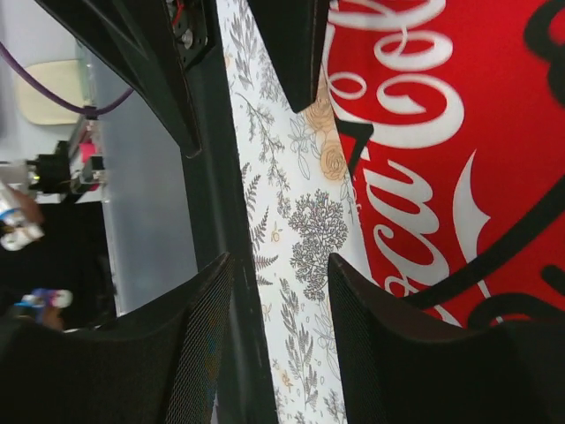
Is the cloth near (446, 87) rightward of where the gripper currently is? yes
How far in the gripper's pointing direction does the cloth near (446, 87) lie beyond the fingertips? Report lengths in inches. 2.0
